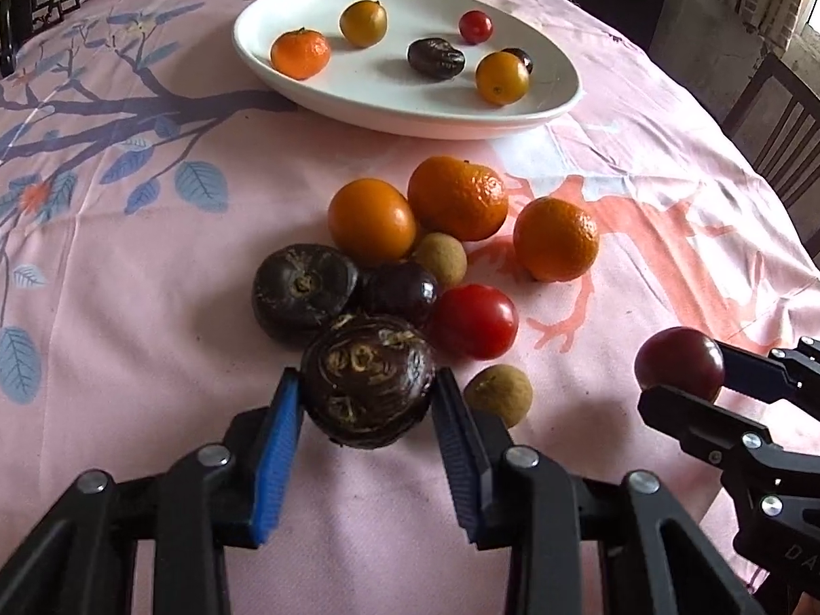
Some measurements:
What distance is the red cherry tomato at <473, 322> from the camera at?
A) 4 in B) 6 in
B

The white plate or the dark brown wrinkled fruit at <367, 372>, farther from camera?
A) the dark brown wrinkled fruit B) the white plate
B

